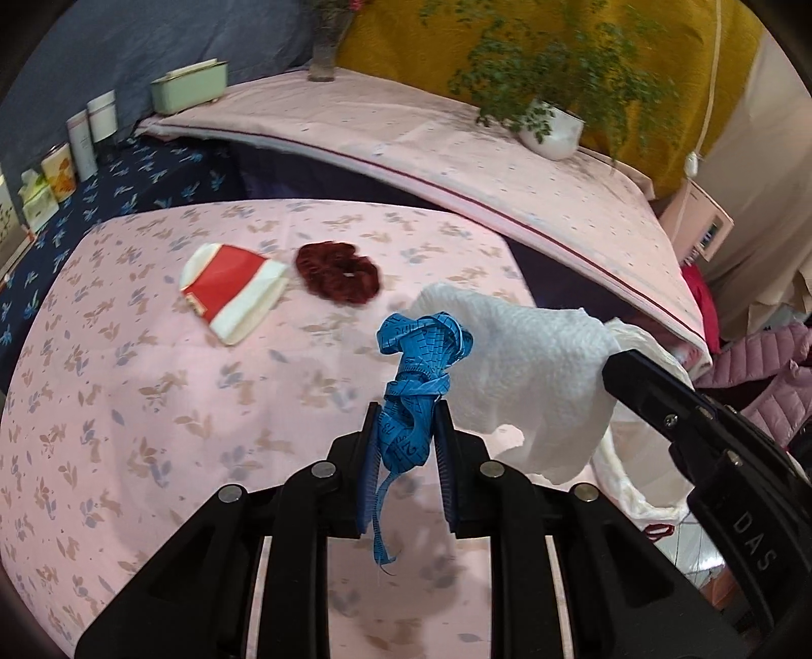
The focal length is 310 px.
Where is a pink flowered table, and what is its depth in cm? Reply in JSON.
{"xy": [153, 406], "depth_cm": 18.8}
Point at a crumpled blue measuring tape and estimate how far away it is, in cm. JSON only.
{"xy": [419, 355], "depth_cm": 12.5}
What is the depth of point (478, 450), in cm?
8.9
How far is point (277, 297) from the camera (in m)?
0.278
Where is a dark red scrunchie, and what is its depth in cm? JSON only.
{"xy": [338, 271], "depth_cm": 28.0}
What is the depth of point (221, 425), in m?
0.199
